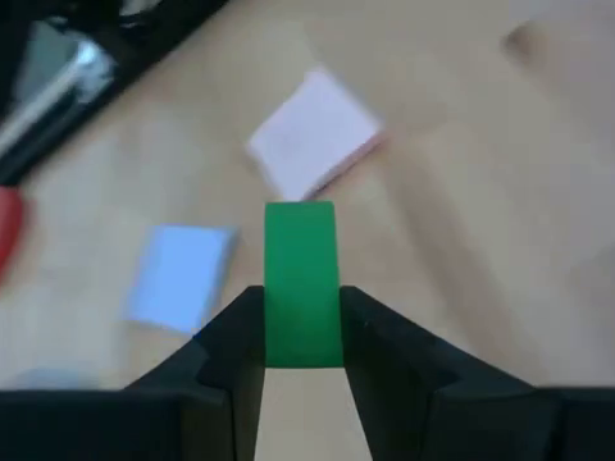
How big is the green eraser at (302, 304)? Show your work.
Actual size ≈ 4.4 cm
Edges: (301, 202), (304, 366)
Size in the image = √((304 - 301)² + (366 - 202)²) = 164 px
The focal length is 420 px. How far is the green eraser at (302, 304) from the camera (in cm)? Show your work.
Depth = focal length · actual size / size in the image = 420 · 4.4 / 164 = 11.3 cm
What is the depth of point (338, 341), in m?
0.102
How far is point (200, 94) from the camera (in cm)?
39.0
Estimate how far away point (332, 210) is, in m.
0.115
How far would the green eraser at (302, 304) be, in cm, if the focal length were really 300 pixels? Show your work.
Depth = focal length · actual size / size in the image = 300 · 4.4 / 164 = 8.0 cm
